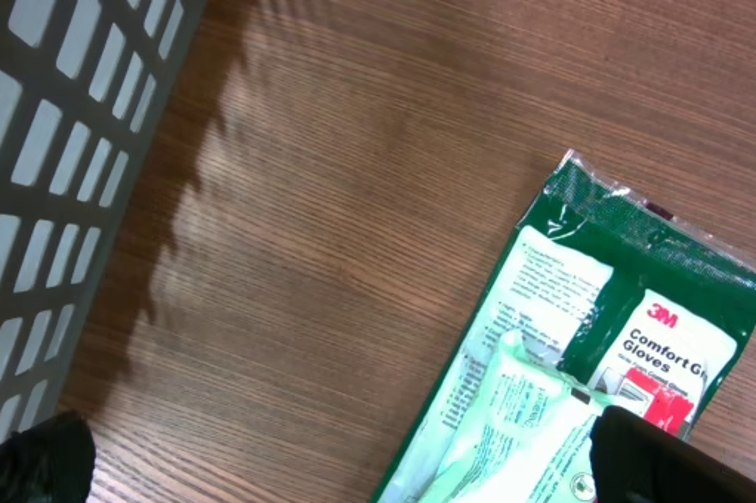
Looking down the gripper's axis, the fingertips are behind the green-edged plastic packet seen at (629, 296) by 15.0 centimetres.
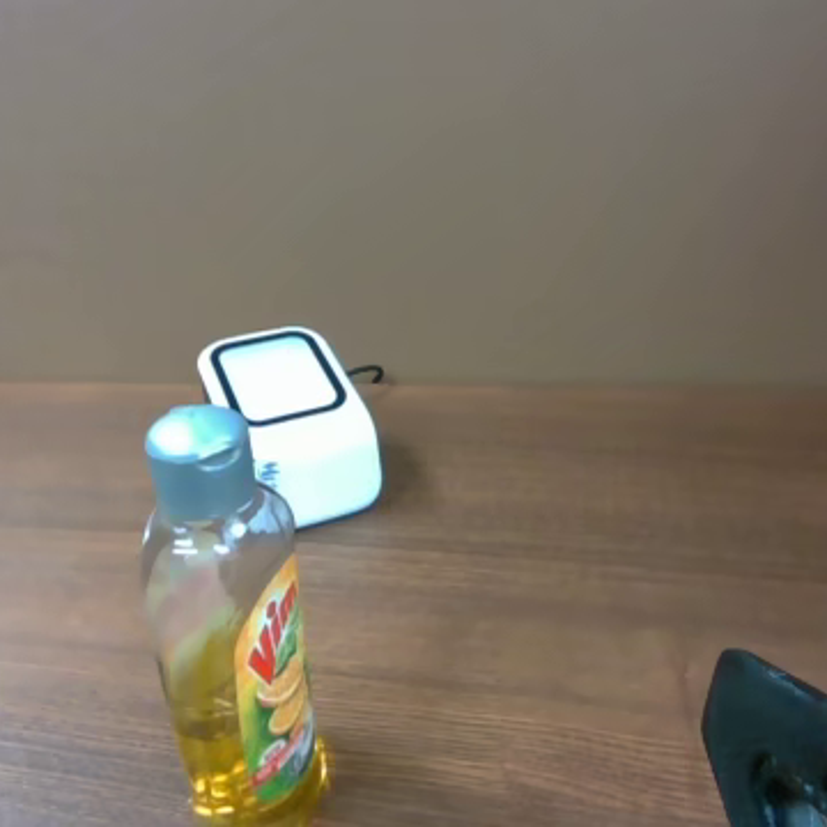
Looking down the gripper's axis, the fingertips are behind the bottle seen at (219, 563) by 11.5 centimetres.
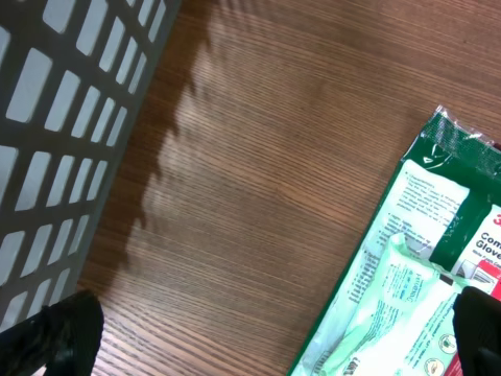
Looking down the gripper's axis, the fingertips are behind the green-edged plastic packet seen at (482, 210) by 14.9 centimetres.
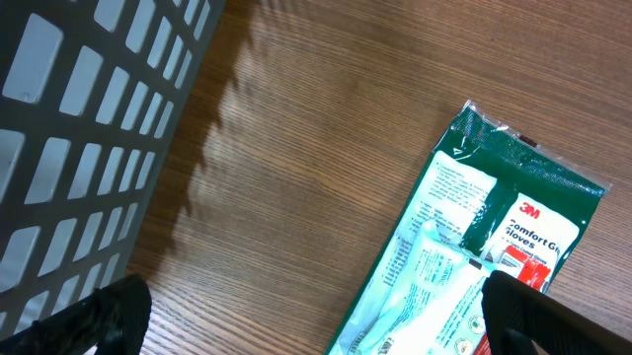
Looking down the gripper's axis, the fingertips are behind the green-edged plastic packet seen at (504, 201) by 14.9 centimetres.
